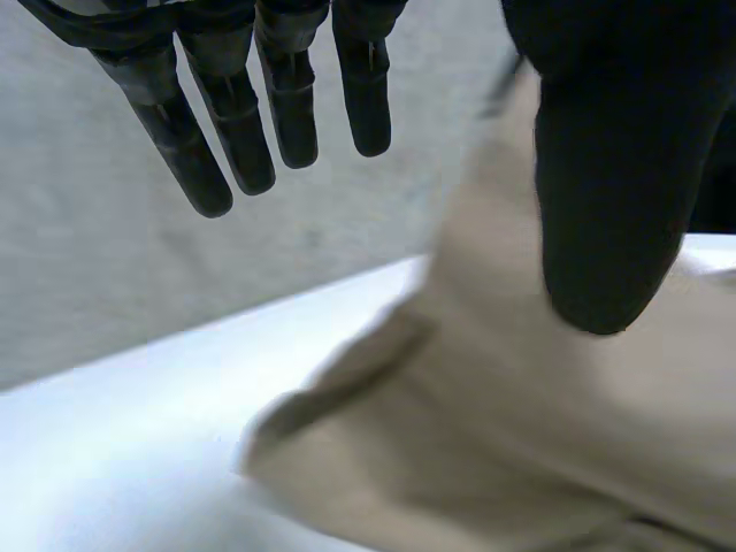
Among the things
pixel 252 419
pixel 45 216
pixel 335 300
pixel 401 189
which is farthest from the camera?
pixel 401 189

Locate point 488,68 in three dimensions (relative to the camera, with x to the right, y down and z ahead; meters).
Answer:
(0.227, -0.403, 0.855)

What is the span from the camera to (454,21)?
2.577 ft

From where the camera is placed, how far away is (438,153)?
797mm

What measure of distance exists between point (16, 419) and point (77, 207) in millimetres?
212

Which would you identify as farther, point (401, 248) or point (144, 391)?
point (401, 248)

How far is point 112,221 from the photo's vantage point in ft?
1.605

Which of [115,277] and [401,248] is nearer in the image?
[115,277]

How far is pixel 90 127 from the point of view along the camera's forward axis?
46.7 cm

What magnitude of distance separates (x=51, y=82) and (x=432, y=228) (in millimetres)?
572

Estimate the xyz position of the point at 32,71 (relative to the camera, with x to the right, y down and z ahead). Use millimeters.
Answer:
(-325, -201, 432)

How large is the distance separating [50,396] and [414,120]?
627 millimetres

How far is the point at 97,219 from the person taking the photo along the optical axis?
0.480m

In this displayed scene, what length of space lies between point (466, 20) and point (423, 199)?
335mm

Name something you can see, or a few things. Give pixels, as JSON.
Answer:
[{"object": "shorts", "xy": [495, 436]}]

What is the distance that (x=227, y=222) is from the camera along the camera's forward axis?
1.872ft

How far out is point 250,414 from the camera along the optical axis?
0.364m

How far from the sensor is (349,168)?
679mm
